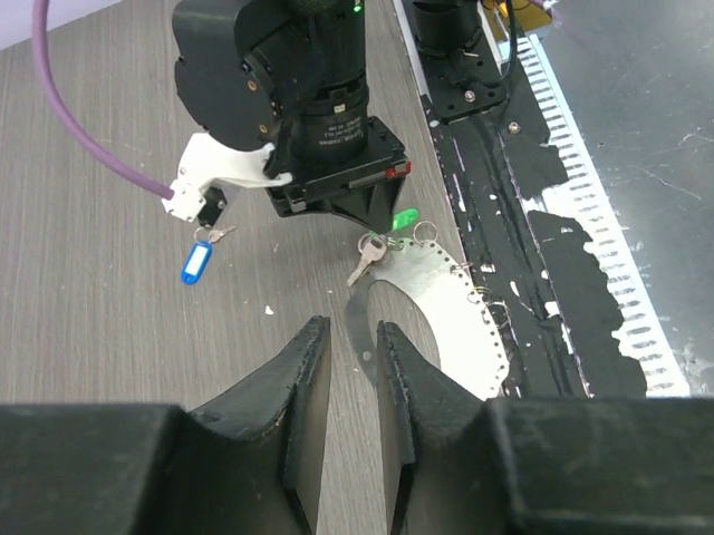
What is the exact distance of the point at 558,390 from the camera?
0.37m

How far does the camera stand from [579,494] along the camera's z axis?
31 millimetres

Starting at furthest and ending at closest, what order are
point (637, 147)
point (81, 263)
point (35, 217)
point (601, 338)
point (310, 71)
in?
point (35, 217), point (81, 263), point (637, 147), point (601, 338), point (310, 71)

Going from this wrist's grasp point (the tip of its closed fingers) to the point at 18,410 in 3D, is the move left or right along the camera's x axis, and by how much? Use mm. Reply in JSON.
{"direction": "left", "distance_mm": 23}

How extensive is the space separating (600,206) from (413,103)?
21.0cm

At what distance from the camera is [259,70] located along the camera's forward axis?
0.697 feet

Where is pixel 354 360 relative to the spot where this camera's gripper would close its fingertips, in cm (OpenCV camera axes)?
(-0.1, 6.3, 27.6)

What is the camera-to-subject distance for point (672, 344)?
361 mm

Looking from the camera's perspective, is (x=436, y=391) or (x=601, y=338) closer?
(x=436, y=391)

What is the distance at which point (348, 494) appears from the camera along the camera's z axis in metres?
0.39

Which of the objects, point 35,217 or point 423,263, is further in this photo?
point 35,217

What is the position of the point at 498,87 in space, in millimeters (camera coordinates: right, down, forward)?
(137, -175, 468)

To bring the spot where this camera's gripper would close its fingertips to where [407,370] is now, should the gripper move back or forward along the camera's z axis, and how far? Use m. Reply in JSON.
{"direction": "back", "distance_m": 0.050}

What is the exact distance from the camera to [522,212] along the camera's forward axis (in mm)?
428

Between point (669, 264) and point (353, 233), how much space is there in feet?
0.88

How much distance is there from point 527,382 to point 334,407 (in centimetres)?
16.2

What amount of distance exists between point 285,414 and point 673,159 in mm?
450

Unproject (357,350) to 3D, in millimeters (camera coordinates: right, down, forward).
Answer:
(0, 74, 427)

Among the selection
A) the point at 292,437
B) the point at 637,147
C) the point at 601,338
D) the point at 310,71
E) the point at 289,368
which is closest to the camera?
the point at 292,437

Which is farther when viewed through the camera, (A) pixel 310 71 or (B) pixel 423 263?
(B) pixel 423 263

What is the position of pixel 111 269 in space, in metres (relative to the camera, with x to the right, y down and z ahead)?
(-0.272, 0.002, 0.532)

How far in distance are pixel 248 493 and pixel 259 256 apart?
1.452 ft

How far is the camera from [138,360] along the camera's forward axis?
1.589 feet

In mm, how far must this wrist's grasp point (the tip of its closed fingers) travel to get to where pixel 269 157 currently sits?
190

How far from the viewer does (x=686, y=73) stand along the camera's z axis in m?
0.43

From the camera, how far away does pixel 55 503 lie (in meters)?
0.03

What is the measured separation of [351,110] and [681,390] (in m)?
0.31
